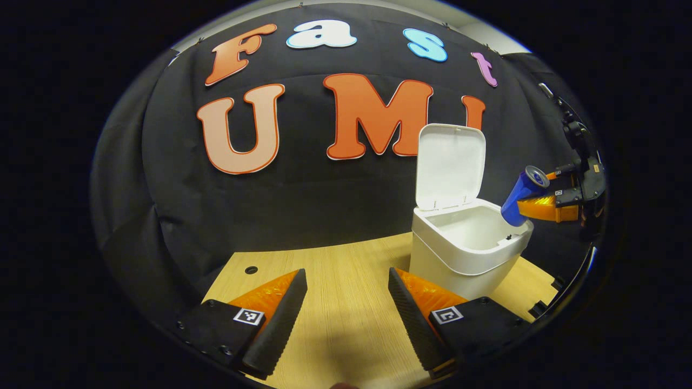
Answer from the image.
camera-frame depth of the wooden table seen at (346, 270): 53.3 centimeters
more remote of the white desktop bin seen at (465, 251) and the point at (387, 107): The point at (387, 107)
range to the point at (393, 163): 55.1 centimeters
